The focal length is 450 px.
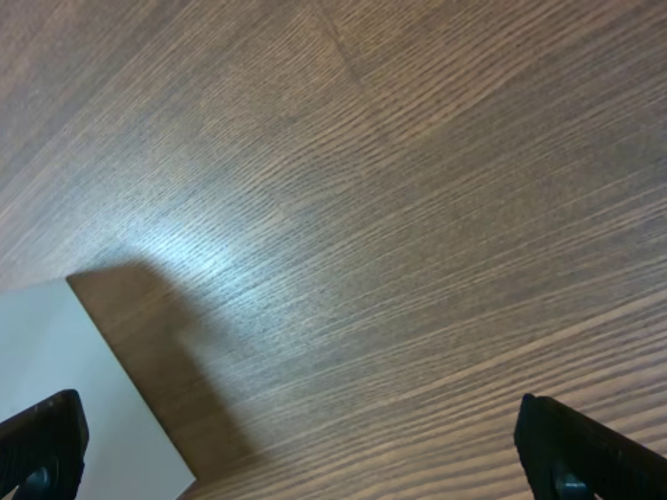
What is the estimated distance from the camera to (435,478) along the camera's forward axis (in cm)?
26.6

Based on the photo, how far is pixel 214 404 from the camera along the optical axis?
12.26 inches

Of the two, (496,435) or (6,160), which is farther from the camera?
(6,160)

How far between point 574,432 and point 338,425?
0.221 m

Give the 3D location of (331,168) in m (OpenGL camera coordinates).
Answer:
(-0.002, 0.046, -0.257)

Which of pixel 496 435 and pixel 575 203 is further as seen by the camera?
pixel 496 435

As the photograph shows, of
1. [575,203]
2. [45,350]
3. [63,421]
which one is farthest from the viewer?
[45,350]

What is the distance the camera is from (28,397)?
0.267m

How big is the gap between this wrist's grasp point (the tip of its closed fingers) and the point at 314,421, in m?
0.206

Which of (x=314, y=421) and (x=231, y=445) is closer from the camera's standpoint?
(x=314, y=421)

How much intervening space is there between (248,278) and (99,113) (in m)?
0.159

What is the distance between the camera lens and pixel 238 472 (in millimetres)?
314

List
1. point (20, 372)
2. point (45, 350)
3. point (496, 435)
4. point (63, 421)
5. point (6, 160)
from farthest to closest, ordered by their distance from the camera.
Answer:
1. point (6, 160)
2. point (45, 350)
3. point (20, 372)
4. point (496, 435)
5. point (63, 421)

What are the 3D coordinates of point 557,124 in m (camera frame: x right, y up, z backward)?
(0.106, 0.059, -0.216)

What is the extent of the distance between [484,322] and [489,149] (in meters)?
0.090

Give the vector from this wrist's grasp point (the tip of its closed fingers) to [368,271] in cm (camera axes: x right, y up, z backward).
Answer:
(2.5, 2.2, -16.4)

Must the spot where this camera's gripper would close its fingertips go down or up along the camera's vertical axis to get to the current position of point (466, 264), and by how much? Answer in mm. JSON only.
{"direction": "up", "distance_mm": 27}

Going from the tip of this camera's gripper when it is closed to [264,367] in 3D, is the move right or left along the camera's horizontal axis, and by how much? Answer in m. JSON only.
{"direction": "left", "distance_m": 0.040}

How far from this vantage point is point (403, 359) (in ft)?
0.855

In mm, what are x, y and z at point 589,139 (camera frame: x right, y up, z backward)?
(119, 51, -213)

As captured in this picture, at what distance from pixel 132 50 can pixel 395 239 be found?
8.33 inches

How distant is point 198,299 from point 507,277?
194 mm

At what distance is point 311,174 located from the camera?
0.261m

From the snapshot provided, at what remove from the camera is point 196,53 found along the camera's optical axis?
0.898 ft

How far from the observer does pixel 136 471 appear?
0.296 meters

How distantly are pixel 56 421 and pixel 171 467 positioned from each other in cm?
27.8

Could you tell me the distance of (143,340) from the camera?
12.75 inches
